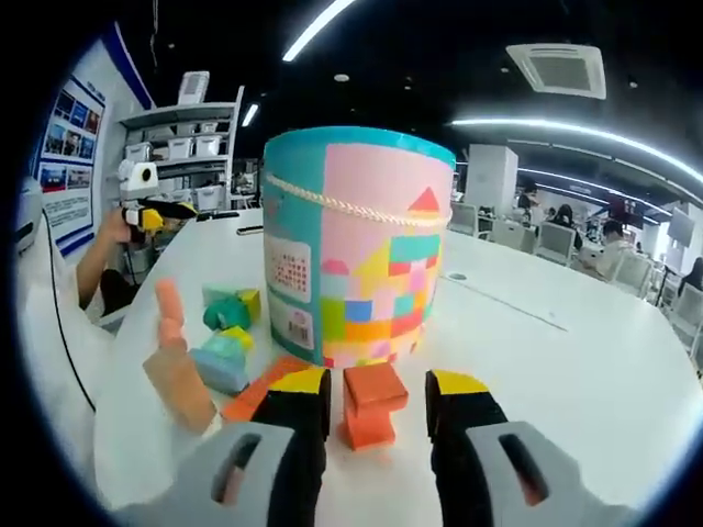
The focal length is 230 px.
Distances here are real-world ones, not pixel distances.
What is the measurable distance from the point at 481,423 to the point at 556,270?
0.832 meters

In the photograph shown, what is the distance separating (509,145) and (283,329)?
239.03 inches

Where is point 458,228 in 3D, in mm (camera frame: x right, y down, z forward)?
(1187, -527, 2921)

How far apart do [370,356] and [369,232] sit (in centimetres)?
11.1

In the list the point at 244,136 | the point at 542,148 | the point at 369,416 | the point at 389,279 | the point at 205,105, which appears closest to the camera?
the point at 369,416

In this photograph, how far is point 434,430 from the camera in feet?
0.249

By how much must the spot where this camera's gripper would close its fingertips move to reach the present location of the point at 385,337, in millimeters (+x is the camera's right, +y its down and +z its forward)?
(1, 5, 67)

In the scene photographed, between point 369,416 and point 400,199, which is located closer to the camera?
point 369,416

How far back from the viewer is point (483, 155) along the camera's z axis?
4.678 m

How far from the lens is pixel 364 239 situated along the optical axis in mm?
160

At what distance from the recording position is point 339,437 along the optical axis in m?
0.131

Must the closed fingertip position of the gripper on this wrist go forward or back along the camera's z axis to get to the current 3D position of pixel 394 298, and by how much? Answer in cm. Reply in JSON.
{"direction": "forward", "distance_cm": 5.6}

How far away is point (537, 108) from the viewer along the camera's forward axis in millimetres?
2116

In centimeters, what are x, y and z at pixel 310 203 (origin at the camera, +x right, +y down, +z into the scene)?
(-4.2, -4.5, 15.4)

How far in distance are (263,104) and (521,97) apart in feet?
14.655

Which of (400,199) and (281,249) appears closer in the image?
(400,199)

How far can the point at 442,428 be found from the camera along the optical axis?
6.8cm

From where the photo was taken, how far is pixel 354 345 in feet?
0.623

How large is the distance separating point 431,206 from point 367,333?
0.377 ft

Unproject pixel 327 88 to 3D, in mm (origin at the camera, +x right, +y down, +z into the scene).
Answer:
(-710, -3001, 2939)

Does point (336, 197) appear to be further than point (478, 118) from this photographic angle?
No

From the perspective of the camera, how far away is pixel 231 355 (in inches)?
6.28

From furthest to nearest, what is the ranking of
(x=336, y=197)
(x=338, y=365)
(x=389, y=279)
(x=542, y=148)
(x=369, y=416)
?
1. (x=542, y=148)
2. (x=338, y=365)
3. (x=389, y=279)
4. (x=336, y=197)
5. (x=369, y=416)

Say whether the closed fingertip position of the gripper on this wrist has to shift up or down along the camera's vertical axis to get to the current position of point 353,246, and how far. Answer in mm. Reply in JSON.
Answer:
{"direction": "up", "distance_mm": 70}

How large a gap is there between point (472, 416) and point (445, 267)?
49.2cm

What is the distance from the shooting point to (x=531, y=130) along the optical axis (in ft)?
10.345

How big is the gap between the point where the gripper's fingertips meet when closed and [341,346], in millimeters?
74
